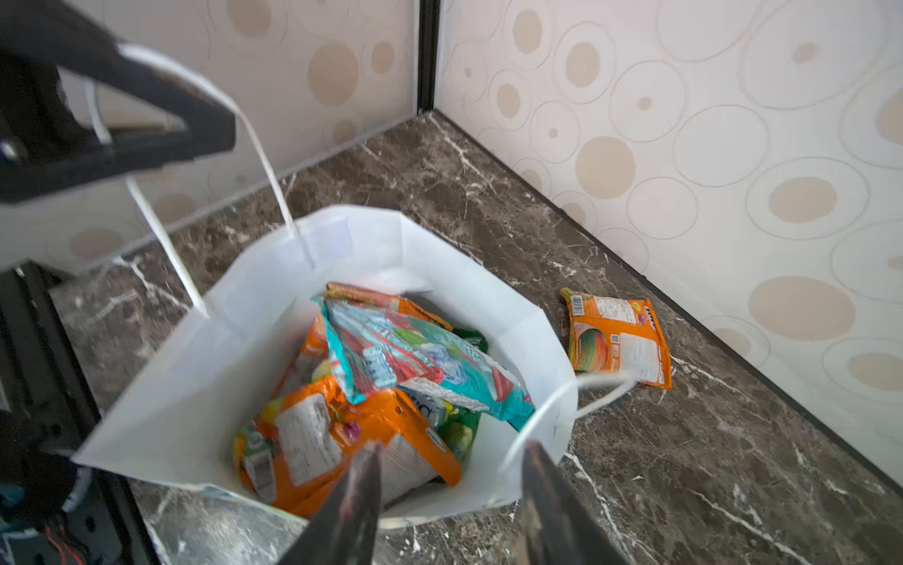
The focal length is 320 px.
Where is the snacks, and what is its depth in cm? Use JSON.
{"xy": [391, 361], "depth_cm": 20.9}
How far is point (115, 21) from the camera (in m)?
0.36
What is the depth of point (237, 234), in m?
0.51
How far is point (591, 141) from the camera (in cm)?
54.5
